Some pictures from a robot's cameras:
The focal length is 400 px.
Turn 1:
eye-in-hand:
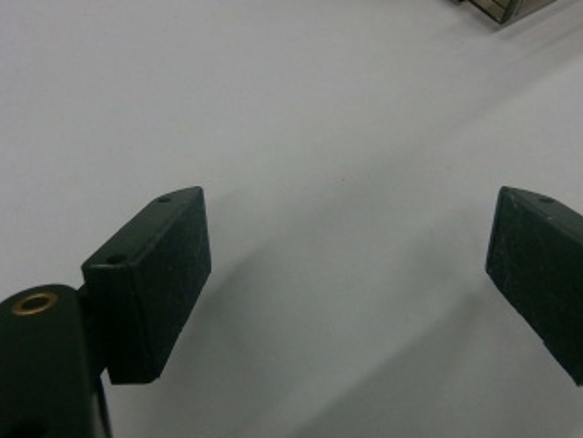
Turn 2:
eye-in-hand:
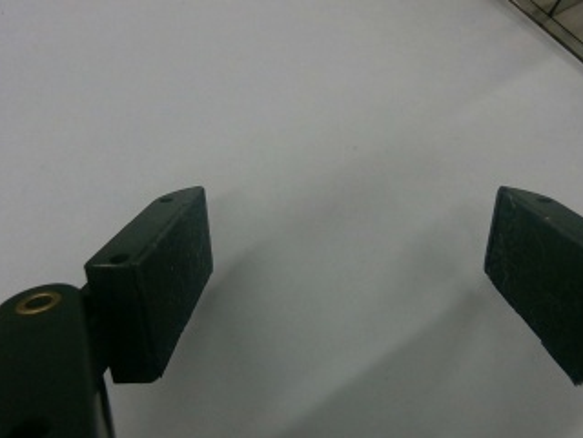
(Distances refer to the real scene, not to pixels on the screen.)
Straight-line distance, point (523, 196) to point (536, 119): 6 centimeters.
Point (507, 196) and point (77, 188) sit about 12 centimeters from each other.
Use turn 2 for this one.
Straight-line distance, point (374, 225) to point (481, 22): 10 centimeters.
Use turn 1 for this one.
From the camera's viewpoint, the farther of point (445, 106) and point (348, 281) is point (445, 106).
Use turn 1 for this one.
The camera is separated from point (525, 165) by 12 centimeters.
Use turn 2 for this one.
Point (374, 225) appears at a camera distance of 11 centimeters.
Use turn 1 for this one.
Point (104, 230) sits 12 centimeters from the camera.
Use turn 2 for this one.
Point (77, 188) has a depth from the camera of 12 centimeters.
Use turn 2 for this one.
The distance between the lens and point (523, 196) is 8 centimeters.
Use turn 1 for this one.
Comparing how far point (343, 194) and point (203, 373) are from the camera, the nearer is point (203, 373).
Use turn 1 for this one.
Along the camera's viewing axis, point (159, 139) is 13 centimeters out.
